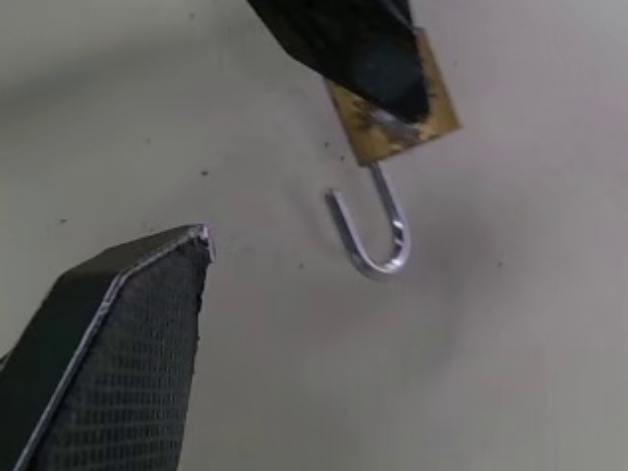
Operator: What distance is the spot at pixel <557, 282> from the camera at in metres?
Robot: The depth of the spot at pixel <557, 282> is 0.191 meters.
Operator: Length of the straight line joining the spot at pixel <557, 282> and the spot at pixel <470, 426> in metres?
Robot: The straight-line distance between the spot at pixel <557, 282> and the spot at pixel <470, 426> is 0.044 meters.
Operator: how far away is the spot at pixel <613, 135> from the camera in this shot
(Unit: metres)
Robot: Measured from the camera, the spot at pixel <613, 135> is 0.213 meters away.
